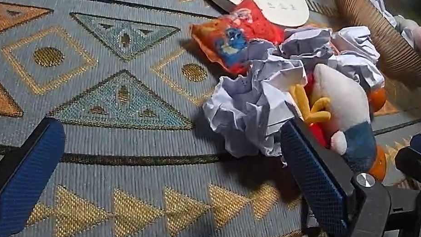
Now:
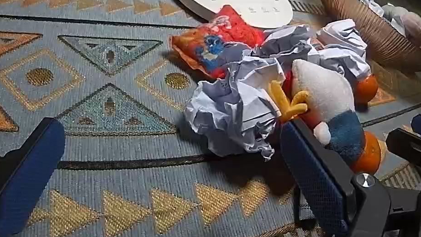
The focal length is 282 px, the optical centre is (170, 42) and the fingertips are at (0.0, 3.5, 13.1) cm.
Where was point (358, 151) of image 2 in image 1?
[370, 163]
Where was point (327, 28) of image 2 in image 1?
[342, 32]
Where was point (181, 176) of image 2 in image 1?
[196, 176]
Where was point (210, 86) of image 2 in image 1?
[231, 82]
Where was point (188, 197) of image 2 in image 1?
[202, 199]
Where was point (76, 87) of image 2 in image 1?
[88, 72]
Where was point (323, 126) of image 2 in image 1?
[340, 135]
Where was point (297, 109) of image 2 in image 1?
[321, 116]
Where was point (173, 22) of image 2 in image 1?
[191, 9]
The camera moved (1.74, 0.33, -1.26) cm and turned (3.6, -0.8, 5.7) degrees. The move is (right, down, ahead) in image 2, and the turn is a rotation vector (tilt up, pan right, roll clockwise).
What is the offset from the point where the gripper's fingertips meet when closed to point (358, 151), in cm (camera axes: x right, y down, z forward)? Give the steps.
Same point in image 1: (370, 163)
Lens distortion: too large to triangulate
Depth by eye ≈ 14.0 cm
Right of the camera ≈ 12.0 cm
Down from the camera ≈ 6.9 cm
From the fingertips = (right, down, depth) - fingertips = (12.0, 6.9, 14.0) - (0.0, 3.5, 13.1) = (12.0, 3.4, 0.9) cm
Would closing now pinch that exact spot? no
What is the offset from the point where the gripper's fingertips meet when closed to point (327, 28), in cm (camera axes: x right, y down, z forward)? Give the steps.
Same point in image 1: (342, 32)
Lens distortion: too large to triangulate
Depth by eye ≈ 28.0 cm
Right of the camera ≈ 17.5 cm
Down from the camera ≈ -1.6 cm
From the fingertips = (right, down, depth) - fingertips = (17.5, -1.6, 28.0) - (0.0, 3.5, 13.1) = (17.5, -5.1, 14.9) cm
Would closing now pinch that exact spot? no
